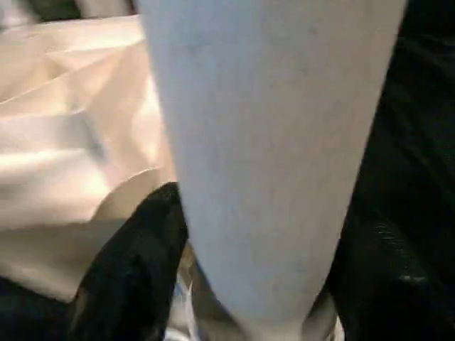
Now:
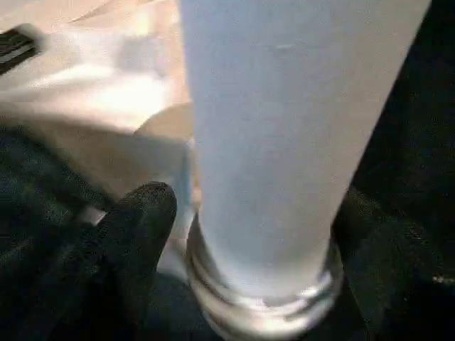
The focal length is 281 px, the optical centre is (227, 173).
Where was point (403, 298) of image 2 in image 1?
on the gripper
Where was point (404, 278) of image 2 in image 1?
on the gripper
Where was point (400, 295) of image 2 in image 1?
on the gripper
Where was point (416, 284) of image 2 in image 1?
on the gripper
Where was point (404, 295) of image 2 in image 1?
on the gripper
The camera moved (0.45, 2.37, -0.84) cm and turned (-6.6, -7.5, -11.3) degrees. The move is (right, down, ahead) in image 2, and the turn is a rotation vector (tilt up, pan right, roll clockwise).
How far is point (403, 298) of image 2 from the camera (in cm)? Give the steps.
Same point in image 1: it moves with the camera, so can't triangulate
Depth ≈ 6.4 cm
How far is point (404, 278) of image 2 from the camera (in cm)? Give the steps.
Same point in image 1: it moves with the camera, so can't triangulate
Depth ≈ 6.4 cm
